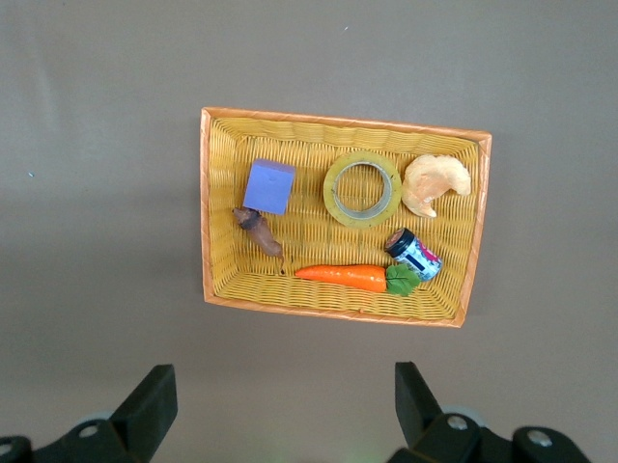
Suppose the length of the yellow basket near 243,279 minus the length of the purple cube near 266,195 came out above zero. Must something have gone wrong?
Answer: No
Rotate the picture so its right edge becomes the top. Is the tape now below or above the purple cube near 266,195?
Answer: Above
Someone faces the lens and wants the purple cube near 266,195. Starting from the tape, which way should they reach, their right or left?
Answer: Right
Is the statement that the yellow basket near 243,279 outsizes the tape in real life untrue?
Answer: No
